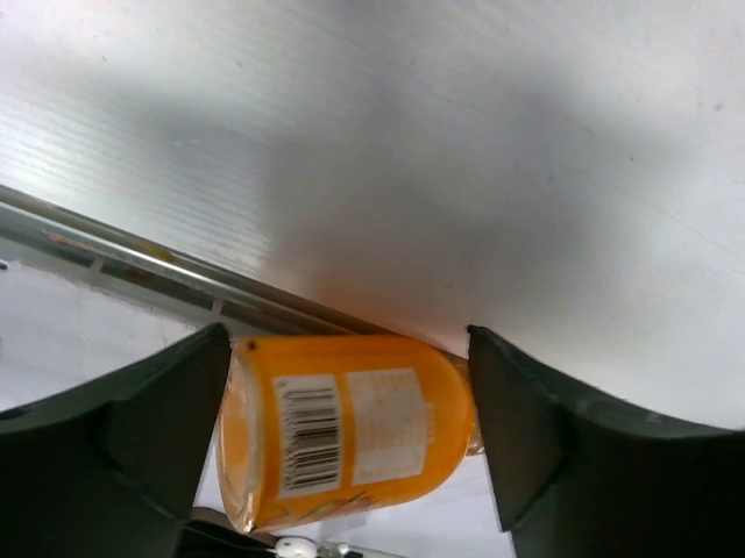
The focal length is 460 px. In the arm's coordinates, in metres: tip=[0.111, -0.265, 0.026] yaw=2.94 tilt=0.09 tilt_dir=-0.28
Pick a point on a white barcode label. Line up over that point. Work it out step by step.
White barcode label: pixel (311, 435)
Spot straight below the gripper: (353, 290)
Error right in the image: about -0.008 m
Error up in the image: about -0.008 m
Image right, in the arm's axes = (cos(yaw), sin(yaw)) = (cos(2.94), sin(2.94)) = (-0.980, 0.200)
Image up, in the arm's axes = (-sin(yaw), cos(yaw)) = (-0.200, -0.980)
Move = error right * image right + error up * image up = -0.008 * (-0.980, 0.200) + (-0.008) * (-0.200, -0.980) = (0.009, 0.006) m
New position = tip + move = (0.111, -0.265) + (0.009, 0.006) = (0.120, -0.259) m
Distance to move = sqrt(0.009^2 + 0.006^2) = 0.011 m
Lined up before moving (within 0.02 m)? 0.011 < 0.02, so yes
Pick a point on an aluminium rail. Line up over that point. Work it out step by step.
Aluminium rail: pixel (116, 250)
Spot straight below the gripper: (353, 290)
Error right in the image: about -0.089 m
Error up in the image: about 0.004 m
Image right, in the arm's axes = (cos(yaw), sin(yaw)) = (cos(2.94), sin(2.94)) = (-0.980, 0.200)
Image up, in the arm's axes = (-sin(yaw), cos(yaw)) = (-0.200, -0.980)
Move = error right * image right + error up * image up = -0.089 * (-0.980, 0.200) + 0.004 * (-0.200, -0.980) = (0.086, -0.022) m
New position = tip + move = (0.111, -0.265) + (0.086, -0.022) = (0.197, -0.287) m
Distance to move = sqrt(0.086^2 + (-0.022)^2) = 0.089 m
Lined up before moving (within 0.02 m)? 0.089 >= 0.02, so no
